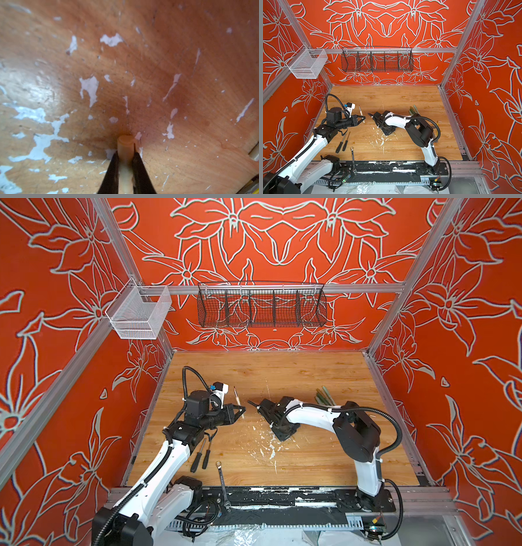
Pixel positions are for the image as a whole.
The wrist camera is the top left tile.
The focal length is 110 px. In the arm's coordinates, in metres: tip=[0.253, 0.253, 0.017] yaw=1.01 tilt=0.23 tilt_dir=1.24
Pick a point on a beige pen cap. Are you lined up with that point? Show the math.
Beige pen cap: at (125, 142)
Where the gripper would land: (125, 158)
Error right in the picture ≈ 0.000 m
Error up in the picture ≈ 0.021 m
Picture right, in the arm's axes = (cos(yaw), sin(yaw)) = (cos(1.01), sin(1.01)) = (0.532, 0.847)
Picture up, in the arm's axes = (-sin(yaw), cos(yaw)) = (-0.847, 0.532)
Move = error right × picture right + error up × picture up = 0.000 × (0.532, 0.847) + 0.021 × (-0.847, 0.532) = (-0.018, 0.011) m
Target = tip + move = (0.253, 0.253) + (-0.018, 0.011) = (0.235, 0.264) m
Length of the move = √((-0.018)² + 0.011²) = 0.021 m
Lined up (within 0.02 m)? 0.021 ≥ 0.02, so no
